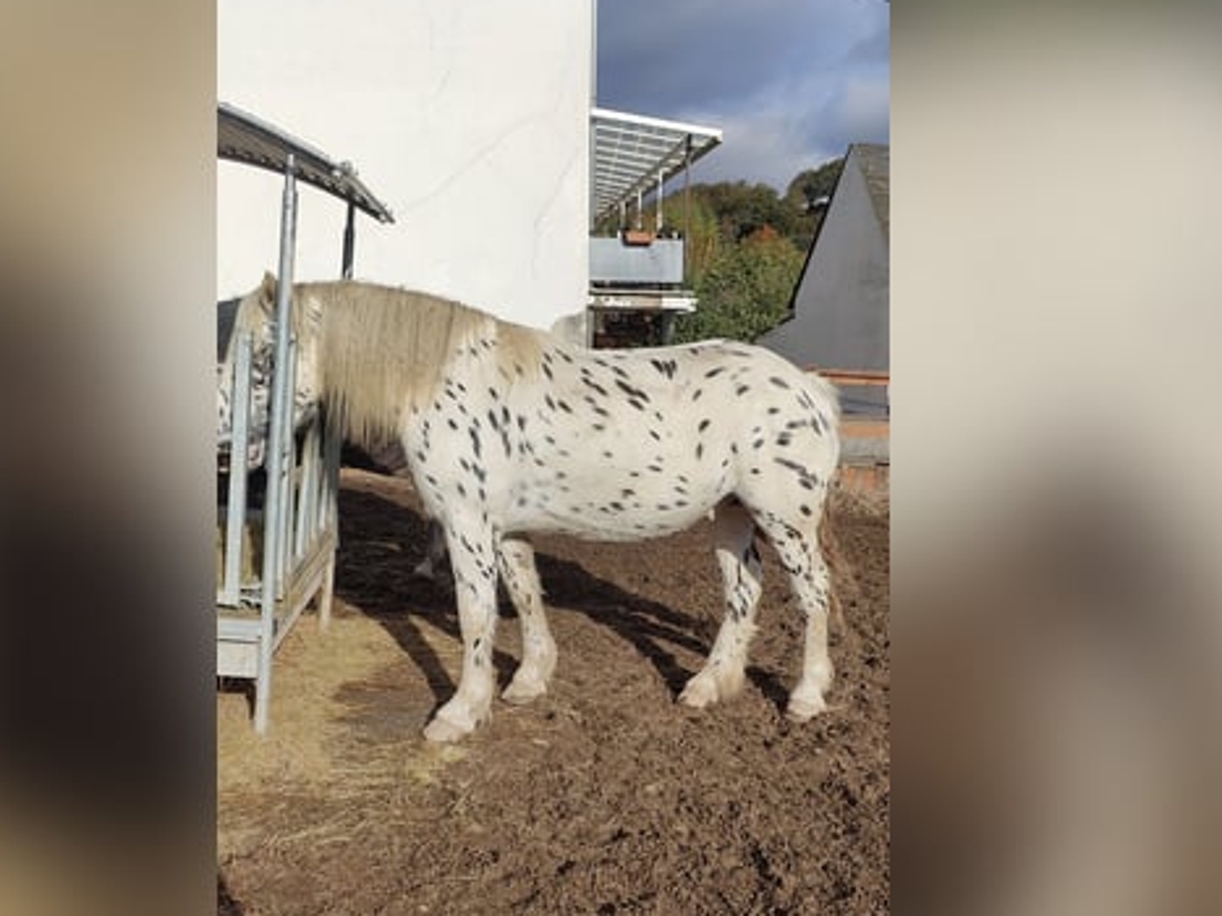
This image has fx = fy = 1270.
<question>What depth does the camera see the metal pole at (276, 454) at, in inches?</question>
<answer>172.8 inches</answer>
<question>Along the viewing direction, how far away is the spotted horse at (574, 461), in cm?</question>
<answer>470.4 centimeters</answer>
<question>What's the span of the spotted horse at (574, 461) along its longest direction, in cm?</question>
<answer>237.0 centimeters</answer>
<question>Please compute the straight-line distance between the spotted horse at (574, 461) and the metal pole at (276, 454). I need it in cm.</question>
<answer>108.2 centimeters</answer>
